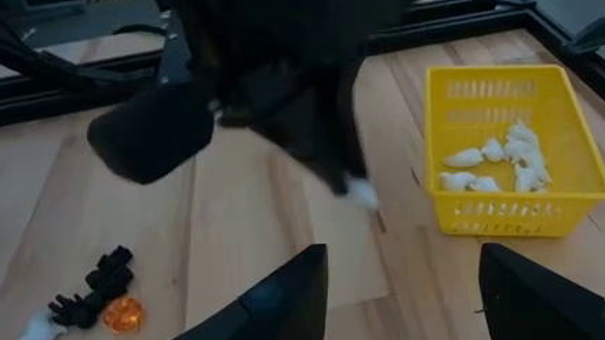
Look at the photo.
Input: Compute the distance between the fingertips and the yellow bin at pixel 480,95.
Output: ~30.8 centimetres.
